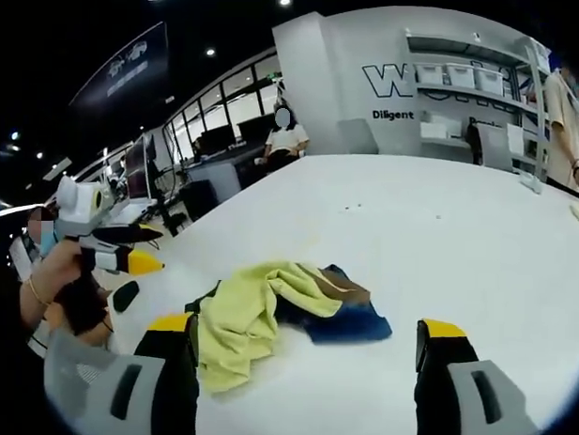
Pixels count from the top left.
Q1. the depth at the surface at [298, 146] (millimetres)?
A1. About 2149 mm from the camera.

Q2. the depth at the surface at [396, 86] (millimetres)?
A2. About 1779 mm from the camera.

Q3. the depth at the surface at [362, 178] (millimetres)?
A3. About 649 mm from the camera.

